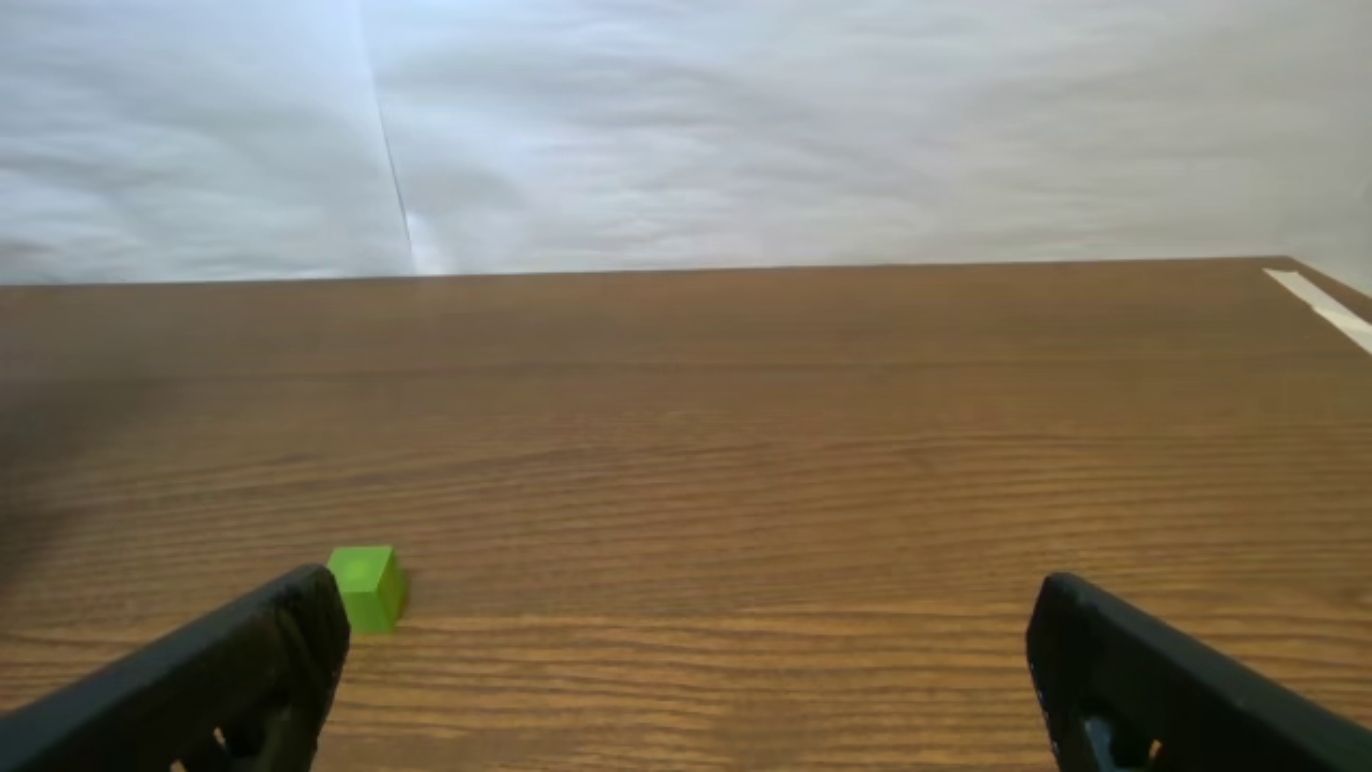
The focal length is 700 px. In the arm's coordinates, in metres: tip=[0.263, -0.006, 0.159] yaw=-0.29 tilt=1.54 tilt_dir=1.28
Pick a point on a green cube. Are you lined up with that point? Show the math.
Green cube: pixel (365, 567)
Where the gripper would land if it went straight down: below the image
Gap right in the image ≈ -0.145 m
Gap up in the image ≈ 0.150 m
Image right, in the arm's axes = (cos(yaw), sin(yaw)) = (cos(-0.29), sin(-0.29)) = (0.958, -0.286)
Image up, in the arm's axes = (-sin(yaw), cos(yaw)) = (0.286, 0.958)
Move = gap right × image right + gap up × image up = -0.145 × (0.958, -0.286) + 0.150 × (0.286, 0.958) = (-0.096, 0.185) m
New position = tip + move = (0.263, -0.006) + (-0.096, 0.185) = (0.167, 0.179) m
Distance to move = √((-0.096)² + 0.185²) = 0.208 m
Lined up (within 0.02 m)? 0.208 ≥ 0.02, so no
